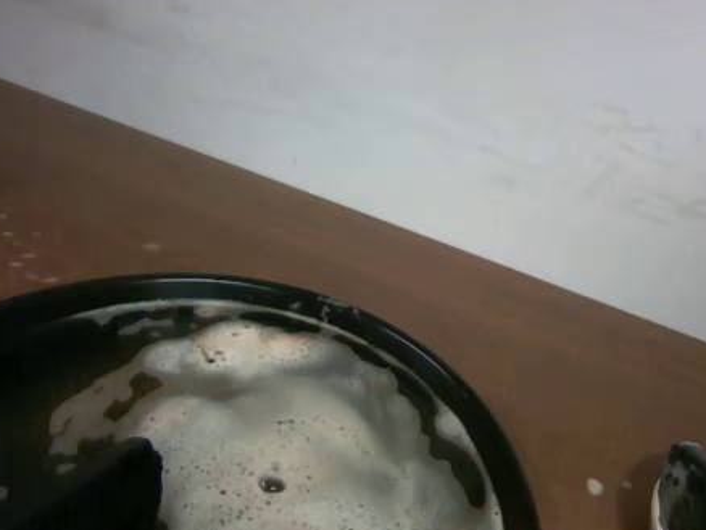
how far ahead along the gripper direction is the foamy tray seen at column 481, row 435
203 millimeters forward.
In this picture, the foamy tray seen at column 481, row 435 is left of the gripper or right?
Looks like right.
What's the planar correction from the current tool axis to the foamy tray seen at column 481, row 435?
The gripper should go 48 millimeters right and 173 millimeters down.
